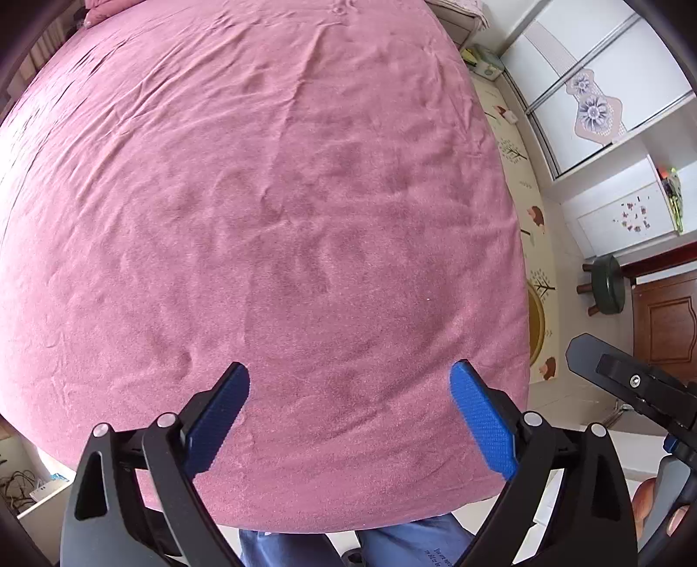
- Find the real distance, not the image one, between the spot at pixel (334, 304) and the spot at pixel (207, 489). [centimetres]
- Roughly 25.4 cm in a straight line.
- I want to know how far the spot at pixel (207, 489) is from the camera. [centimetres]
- The depth is 19.9 cm.
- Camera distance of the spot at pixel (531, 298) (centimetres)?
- I'd say 67.4 cm.
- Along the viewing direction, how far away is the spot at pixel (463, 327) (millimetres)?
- It's about 301 mm away.
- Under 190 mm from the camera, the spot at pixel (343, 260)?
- nope
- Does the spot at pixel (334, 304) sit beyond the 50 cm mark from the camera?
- nope
